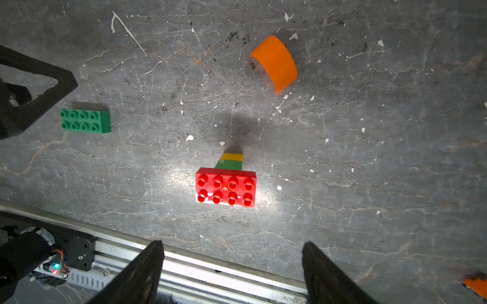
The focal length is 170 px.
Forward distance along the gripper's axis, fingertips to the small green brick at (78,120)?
18.7 cm
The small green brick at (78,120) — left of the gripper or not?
yes
